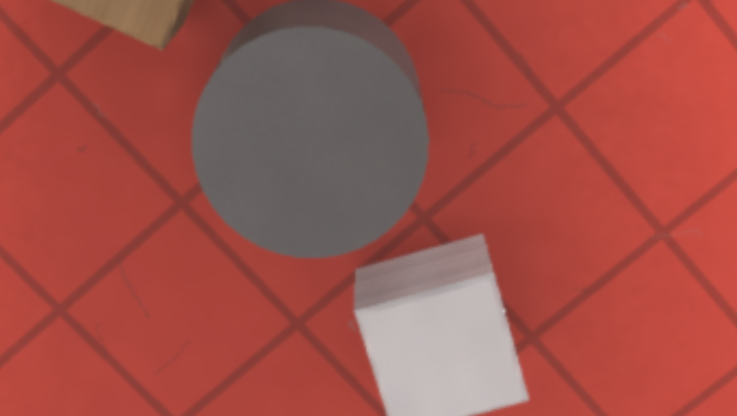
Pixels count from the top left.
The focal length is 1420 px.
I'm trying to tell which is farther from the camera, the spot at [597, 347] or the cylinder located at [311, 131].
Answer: The spot at [597, 347], it's more distant.
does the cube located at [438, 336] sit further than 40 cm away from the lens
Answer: no
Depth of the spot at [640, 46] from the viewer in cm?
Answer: Roughly 29.2 cm.
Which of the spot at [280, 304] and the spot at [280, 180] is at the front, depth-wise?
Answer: The spot at [280, 180] is closest.
